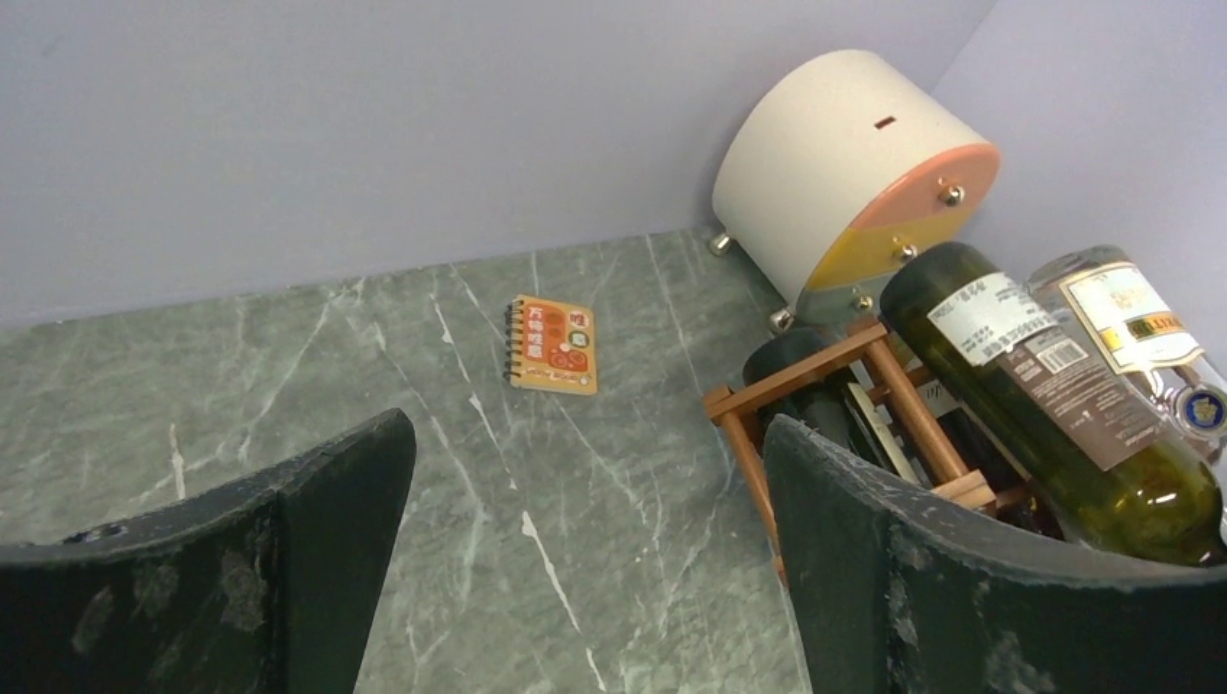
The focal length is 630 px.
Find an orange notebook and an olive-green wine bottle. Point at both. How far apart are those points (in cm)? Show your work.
Orange notebook: at (552, 339), depth ≈ 59.8 cm
Olive-green wine bottle: at (1122, 476), depth ≈ 32.3 cm
Difference in the image plane ≈ 33.3 cm
Depth difference = 59.8 − 32.3 = 27.5 cm
Distance = √(difference in the image plane² + depth difference²) = √(33.3² + 27.5²) = 43.2 cm
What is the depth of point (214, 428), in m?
0.464
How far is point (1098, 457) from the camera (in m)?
0.326
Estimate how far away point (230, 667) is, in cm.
7.8
